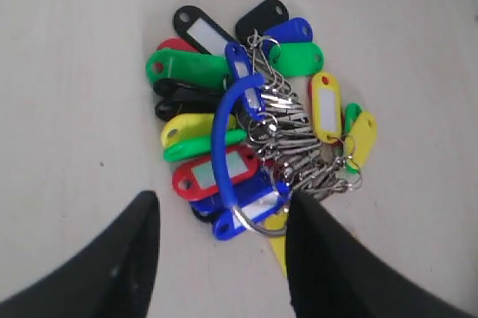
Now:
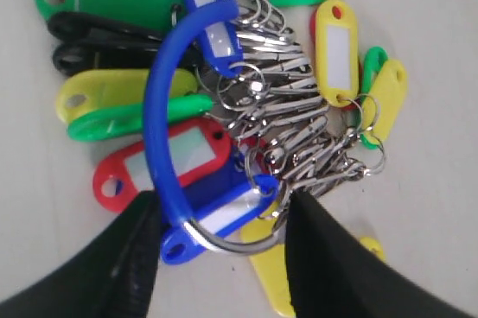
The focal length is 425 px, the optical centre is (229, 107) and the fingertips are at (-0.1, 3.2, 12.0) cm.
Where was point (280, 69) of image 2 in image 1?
[288, 119]
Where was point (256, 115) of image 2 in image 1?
[273, 145]
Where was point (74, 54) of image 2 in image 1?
[168, 105]
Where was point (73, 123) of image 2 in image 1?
[169, 147]
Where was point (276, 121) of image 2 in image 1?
[286, 151]
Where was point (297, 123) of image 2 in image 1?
[301, 153]
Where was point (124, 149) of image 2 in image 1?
[192, 163]
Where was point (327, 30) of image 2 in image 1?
[319, 92]
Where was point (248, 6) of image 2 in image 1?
[268, 78]
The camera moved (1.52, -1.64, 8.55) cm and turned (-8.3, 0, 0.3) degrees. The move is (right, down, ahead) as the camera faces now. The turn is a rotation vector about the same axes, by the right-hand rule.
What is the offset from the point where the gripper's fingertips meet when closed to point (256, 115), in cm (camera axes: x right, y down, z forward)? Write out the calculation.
In image 1: (273, 145)
Lens distortion: small
Without the rotation = (273, 145) rotated by (8.3, 0, -0.3) degrees = (273, 83)
Shift in y = 83 - 115 = -32 px
Pixels from centre = 83 - 107 = -24 px
Depth = (focal length * move down - pixels from centre * move ahead) / shift = (425 * (-1.64) - (-24) * 8.55) / (-32) = (-697 - (-205.2)) / (-32) = -491.8 / (-32) = 15.4 cm
Right of the camera = (x - centre x) * depth / focal length = (256 - 229) * 15.4 / 425 = 1.0 cm
Down from the camera = (y - centre y) * depth / focal length = (115 - 107) * 15.4 / 425 = 0.3 cm
Offset = (right, down, depth) - fingertips = (1.0, 0.3, 15.4) - (-0.1, 3.2, 12.0) = (1.1, -2.9, 3.4) cm
If I closed now, would that point be between the fingertips? no
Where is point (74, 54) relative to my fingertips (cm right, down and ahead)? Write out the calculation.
In image 1: (168, 105)
Lens distortion: small
Without the rotation = (168, 105) rotated by (8.3, 0, -0.3) degrees = (167, 43)
Shift in x = 167 - 74 = 93 px
Pixels from centre = 167 - 229 = -62 px
Depth = (focal length * move right - pixels from centre * move ahead) / shift = (425 * 1.52 - (-62) * 8.55) / 93 = (646 - (-530.1)) / 93 = 1176.1 / 93 = 12.6 cm
Right of the camera = (x - centre x) * depth / focal length = (74 - 229) * 12.6 / 425 = -4.6 cm
Down from the camera = (y - centre y) * depth / focal length = (54 - 107) * 12.6 / 425 = -1.6 cm
Offset = (right, down, depth) - fingertips = (-4.6, -1.6, 12.6) - (-0.1, 3.2, 12.0) = (-4.5, -4.8, 0.6) cm
If I closed now, would that point be between the fingertips? no
